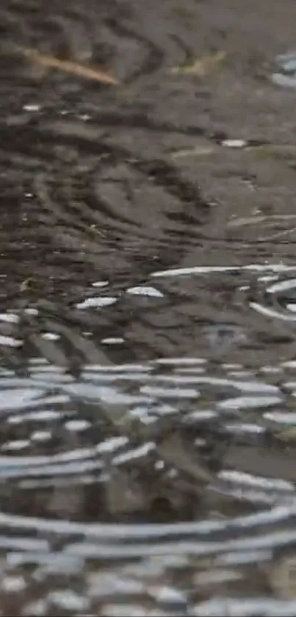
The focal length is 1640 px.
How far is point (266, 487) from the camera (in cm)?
53.1
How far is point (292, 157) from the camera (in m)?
0.734
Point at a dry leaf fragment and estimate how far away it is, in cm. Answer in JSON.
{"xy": [67, 66], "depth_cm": 85.8}
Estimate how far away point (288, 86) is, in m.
0.832
